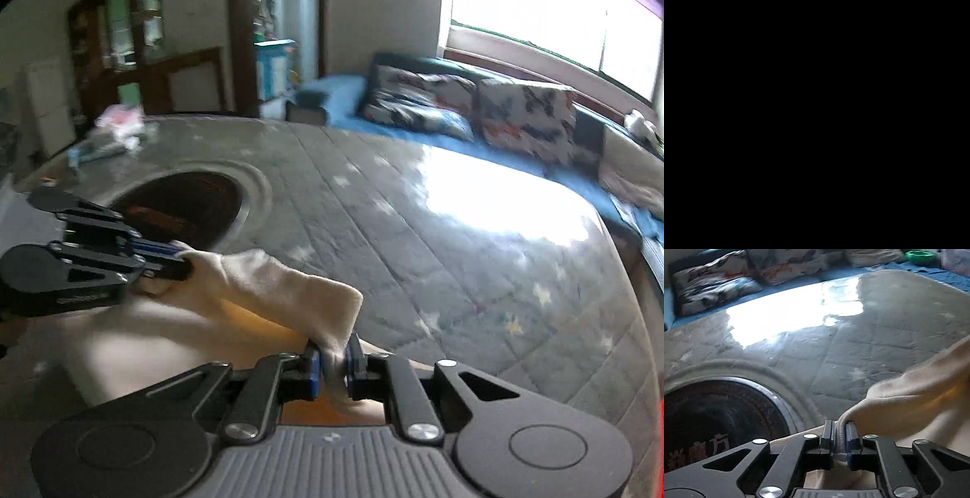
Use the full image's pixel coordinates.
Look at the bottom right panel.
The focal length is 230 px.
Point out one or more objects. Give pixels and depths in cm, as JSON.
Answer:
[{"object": "cream cloth", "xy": [946, 409], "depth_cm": 16.8}]

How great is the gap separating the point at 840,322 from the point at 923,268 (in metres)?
1.779

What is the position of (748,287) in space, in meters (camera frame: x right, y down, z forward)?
(-0.479, -0.586, 1.464)

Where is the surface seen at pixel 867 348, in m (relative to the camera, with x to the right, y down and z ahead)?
(0.063, -0.031, 0.280)

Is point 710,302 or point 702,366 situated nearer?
point 702,366

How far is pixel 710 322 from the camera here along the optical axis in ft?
1.298

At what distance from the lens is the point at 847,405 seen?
211 millimetres

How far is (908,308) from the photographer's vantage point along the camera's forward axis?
369 mm

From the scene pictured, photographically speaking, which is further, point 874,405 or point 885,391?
point 885,391

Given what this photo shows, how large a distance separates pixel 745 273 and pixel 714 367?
62.33 inches

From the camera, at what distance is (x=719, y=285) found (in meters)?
1.430

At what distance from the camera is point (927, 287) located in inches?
17.89

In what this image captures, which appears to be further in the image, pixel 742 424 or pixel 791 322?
pixel 791 322

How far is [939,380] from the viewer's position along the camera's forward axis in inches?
7.34

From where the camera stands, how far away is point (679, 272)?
4.552 ft

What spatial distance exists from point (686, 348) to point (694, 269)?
1489 millimetres

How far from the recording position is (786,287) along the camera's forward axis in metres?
1.523

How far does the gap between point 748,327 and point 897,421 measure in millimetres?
281
